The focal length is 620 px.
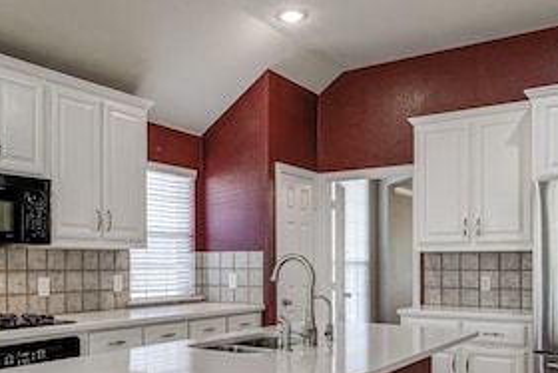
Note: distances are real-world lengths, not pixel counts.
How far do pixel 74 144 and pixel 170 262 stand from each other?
157 centimetres

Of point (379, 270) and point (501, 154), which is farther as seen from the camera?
point (379, 270)

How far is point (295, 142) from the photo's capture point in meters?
5.25

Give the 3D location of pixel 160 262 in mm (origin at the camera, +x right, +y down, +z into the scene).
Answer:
(-960, 615, 4917)

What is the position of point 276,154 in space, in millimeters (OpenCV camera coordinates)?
(-32, -244, 4983)

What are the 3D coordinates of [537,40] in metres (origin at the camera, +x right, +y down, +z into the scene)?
(1.82, -1.02, 4.63)

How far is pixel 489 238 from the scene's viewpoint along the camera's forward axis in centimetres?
437

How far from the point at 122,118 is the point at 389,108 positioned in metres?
2.21

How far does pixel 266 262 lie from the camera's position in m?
4.87

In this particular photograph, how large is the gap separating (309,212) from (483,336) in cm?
179

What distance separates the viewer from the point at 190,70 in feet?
15.0

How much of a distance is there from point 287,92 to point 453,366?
8.11ft

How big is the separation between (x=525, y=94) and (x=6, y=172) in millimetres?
3372

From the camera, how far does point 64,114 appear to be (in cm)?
372

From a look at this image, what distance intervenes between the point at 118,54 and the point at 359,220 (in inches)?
138

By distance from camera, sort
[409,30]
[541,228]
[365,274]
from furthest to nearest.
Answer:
[365,274] → [409,30] → [541,228]

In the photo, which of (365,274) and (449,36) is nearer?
(449,36)

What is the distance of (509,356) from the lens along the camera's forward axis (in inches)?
162

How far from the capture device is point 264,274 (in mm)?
4890

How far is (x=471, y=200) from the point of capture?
445cm

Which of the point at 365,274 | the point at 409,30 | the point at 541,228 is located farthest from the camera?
the point at 365,274

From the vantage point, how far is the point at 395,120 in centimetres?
514

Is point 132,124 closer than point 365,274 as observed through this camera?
Yes
